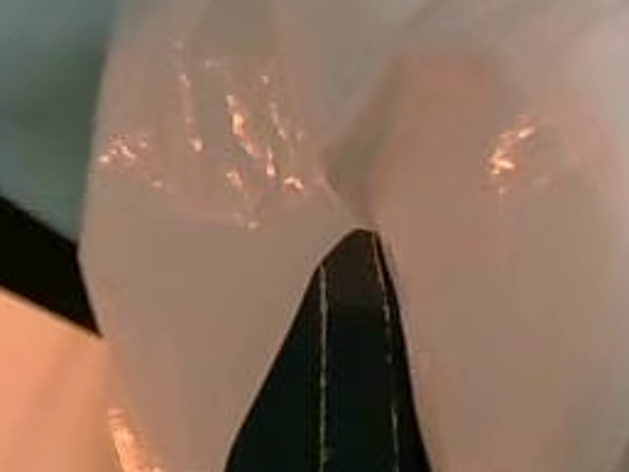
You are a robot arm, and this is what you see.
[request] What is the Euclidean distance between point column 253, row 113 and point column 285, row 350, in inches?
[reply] 2.3in
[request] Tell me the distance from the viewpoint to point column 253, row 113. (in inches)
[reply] 5.3in
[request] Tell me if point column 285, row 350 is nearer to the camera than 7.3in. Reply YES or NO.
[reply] YES
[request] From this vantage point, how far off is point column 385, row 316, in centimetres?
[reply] 8.1cm
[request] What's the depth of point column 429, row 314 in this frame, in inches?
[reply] 3.2in
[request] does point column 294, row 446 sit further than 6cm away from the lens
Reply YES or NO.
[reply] YES
